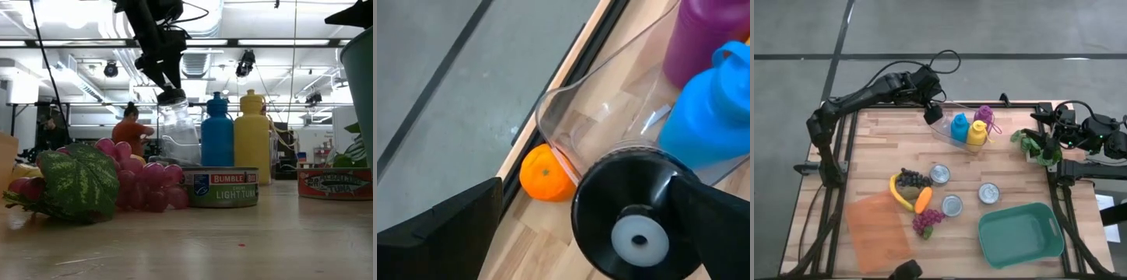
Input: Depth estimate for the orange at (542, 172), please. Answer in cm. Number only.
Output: 29.2
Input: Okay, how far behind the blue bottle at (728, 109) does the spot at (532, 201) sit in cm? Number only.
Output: 19.2
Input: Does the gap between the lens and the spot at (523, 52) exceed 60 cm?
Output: yes
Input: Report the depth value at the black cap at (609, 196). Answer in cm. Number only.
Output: 11.5
